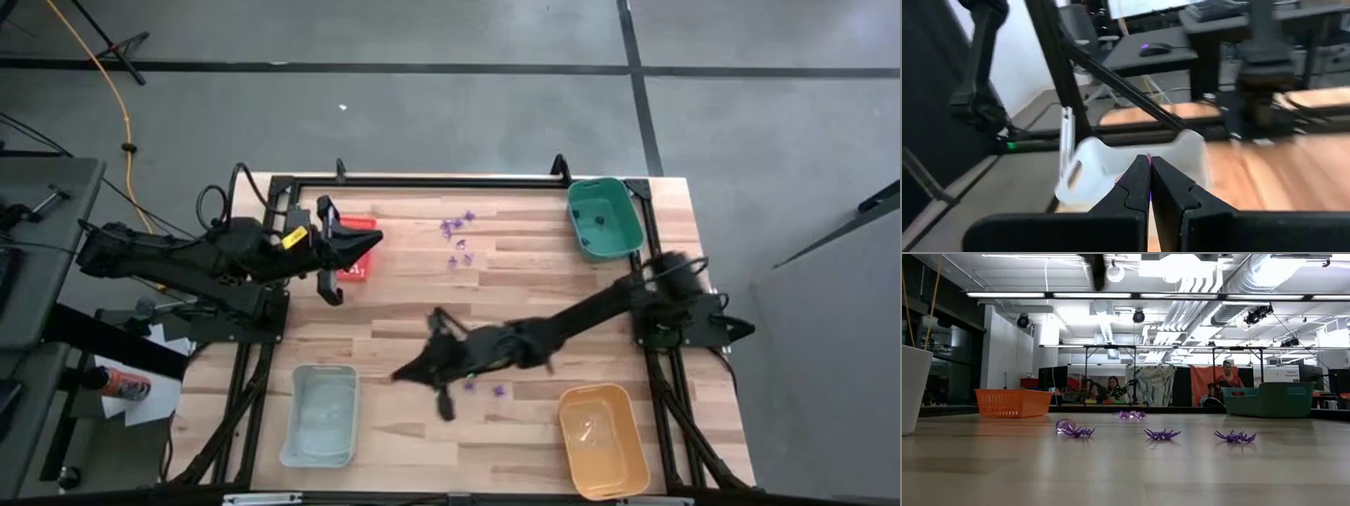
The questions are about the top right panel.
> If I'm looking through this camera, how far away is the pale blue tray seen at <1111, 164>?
405 millimeters.
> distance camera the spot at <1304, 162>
360 millimeters.
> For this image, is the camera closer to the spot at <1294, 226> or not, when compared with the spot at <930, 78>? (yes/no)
Yes.
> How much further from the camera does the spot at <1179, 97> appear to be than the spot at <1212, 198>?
2313 millimeters.
